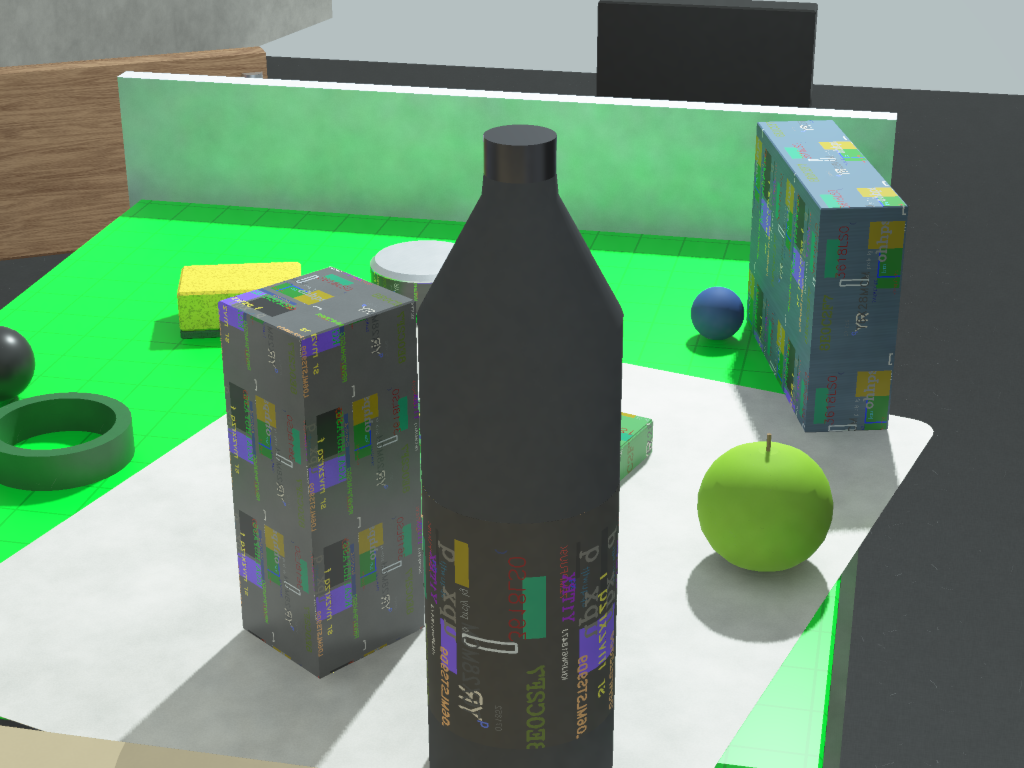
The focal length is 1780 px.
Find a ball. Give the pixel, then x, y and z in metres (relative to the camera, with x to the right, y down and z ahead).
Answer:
(717, 313), at (0.150, -0.051, 1.302)

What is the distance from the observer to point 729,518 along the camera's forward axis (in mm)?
986

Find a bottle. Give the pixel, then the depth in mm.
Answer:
(520, 477), 742 mm

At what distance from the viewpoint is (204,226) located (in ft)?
5.12

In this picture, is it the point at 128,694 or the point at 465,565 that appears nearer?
the point at 465,565

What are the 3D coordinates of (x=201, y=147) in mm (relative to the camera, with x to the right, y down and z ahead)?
(-278, -211, 1596)

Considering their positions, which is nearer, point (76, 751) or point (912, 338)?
point (76, 751)

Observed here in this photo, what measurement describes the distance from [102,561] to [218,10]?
485.9 cm

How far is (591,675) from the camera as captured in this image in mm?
798

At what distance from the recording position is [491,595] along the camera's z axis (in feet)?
2.52

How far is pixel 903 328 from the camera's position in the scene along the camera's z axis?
3.68 metres

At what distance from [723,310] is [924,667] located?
1.39 m

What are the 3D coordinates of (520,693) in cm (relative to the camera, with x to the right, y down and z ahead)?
(0.4, 13.6, 78.6)

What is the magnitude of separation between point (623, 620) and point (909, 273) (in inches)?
123.31

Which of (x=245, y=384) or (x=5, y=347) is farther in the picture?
(x=5, y=347)

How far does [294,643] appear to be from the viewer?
36.54 inches

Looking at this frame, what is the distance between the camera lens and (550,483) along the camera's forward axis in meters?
0.74

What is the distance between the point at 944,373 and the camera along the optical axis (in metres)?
3.47

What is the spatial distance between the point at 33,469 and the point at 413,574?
0.971 feet
